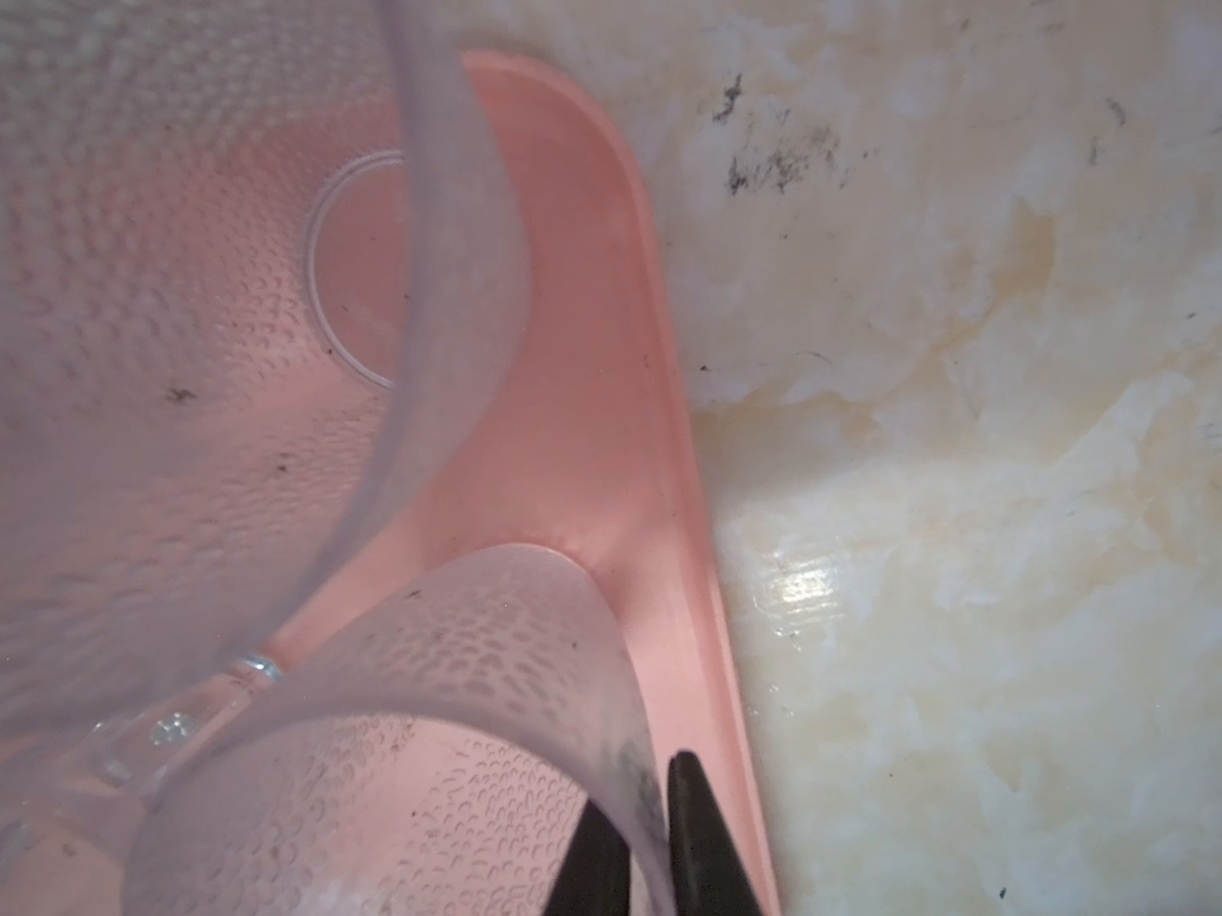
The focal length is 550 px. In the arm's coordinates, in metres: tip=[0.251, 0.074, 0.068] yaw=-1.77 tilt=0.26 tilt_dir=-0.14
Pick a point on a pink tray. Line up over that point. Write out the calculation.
Pink tray: pixel (573, 475)
Going straight down, the gripper lands at: (644, 622)
Error right in the picture ≈ -0.017 m
Error up in the picture ≈ 0.038 m
Picture right, in the arm's axes = (cos(yaw), sin(yaw)) = (cos(-1.77), sin(-1.77)) = (-0.198, -0.980)
Picture up, in the arm's axes = (-sin(yaw), cos(yaw)) = (0.980, -0.198)
Move = error right × picture right + error up × picture up = -0.017 × (-0.198, -0.980) + 0.038 × (0.980, -0.198) = (0.041, 0.009) m
Goal = tip + move = (0.251, 0.074) + (0.041, 0.009) = (0.292, 0.083) m
Distance to move = √(0.041² + 0.009²) = 0.042 m
Lined up before the move (within 0.02 m)? 0.042 ≥ 0.02, so no
